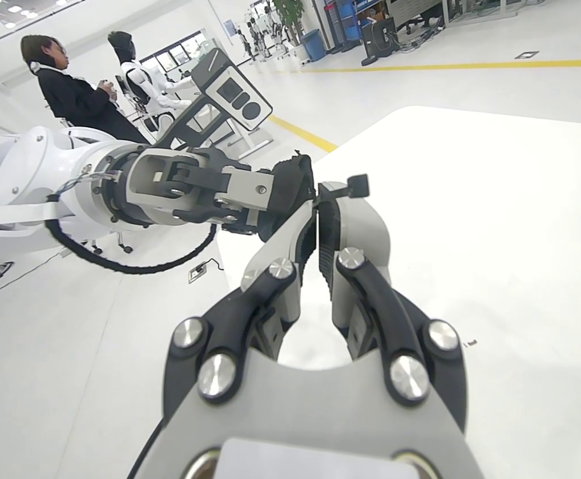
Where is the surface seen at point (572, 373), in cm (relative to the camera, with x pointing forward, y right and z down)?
(20.0, 22.5, 10.5)

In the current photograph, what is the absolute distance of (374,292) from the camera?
3.14 inches

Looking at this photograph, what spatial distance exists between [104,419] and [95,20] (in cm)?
660.6

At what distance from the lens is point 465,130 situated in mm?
427

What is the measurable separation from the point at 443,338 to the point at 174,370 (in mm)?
69

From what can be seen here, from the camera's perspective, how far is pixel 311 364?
1.014ft

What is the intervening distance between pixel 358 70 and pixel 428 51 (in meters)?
0.934

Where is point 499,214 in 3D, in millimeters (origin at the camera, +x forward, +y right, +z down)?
(303, 274, -32)

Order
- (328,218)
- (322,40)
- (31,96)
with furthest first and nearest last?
(31,96) → (322,40) → (328,218)

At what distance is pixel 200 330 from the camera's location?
0.077m

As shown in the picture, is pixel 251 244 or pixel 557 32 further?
pixel 557 32

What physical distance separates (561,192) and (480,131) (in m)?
0.192

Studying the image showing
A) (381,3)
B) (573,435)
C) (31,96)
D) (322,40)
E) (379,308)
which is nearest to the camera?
(379,308)

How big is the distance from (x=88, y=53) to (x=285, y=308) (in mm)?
7145

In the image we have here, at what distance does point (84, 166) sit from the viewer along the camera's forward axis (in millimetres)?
211

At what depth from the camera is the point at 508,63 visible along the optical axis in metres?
1.700

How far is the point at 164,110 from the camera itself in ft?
8.355

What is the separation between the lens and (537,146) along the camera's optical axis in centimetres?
33.2

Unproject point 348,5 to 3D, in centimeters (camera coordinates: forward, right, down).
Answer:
(352.9, 96.1, -387.3)

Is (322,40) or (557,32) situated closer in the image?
(557,32)

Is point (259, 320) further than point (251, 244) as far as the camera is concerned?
No

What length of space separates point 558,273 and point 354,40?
5.154m

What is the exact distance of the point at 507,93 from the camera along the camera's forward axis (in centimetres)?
150.1
